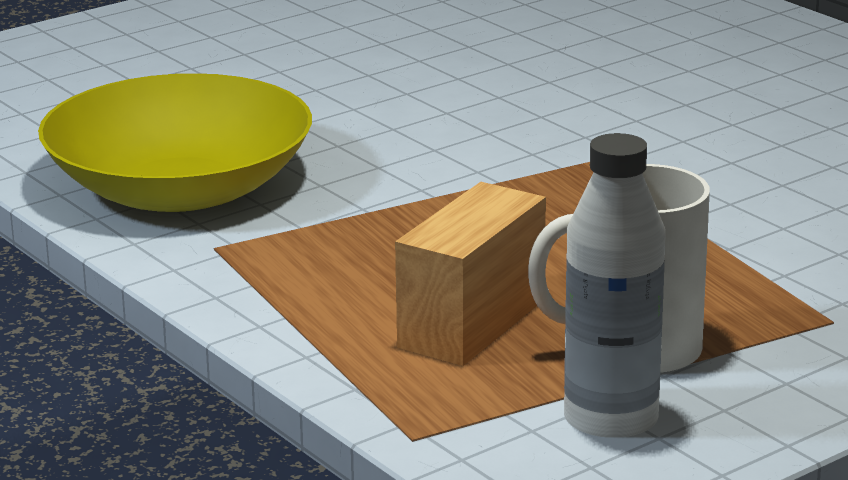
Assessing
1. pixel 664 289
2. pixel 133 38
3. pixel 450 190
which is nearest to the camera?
pixel 664 289

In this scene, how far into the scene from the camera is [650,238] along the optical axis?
3.891 feet

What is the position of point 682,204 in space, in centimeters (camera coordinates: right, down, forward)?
(15.1, -2.1, 130.7)

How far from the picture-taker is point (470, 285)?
4.225ft

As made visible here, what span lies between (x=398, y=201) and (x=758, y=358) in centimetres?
31.0

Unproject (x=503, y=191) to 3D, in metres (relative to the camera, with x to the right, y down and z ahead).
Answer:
(0.048, -0.029, 1.355)

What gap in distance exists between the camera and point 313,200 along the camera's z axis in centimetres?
151.8

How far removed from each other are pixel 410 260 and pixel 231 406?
5.350 ft

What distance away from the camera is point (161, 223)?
1487 millimetres

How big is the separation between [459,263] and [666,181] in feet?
0.440

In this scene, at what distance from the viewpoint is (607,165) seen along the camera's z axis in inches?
46.20

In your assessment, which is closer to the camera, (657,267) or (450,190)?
(657,267)

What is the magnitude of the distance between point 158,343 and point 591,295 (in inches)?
12.45

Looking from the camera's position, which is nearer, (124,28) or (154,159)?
(154,159)

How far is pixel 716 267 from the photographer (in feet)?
4.643

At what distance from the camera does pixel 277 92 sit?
1.576 metres

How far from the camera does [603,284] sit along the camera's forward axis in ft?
3.906
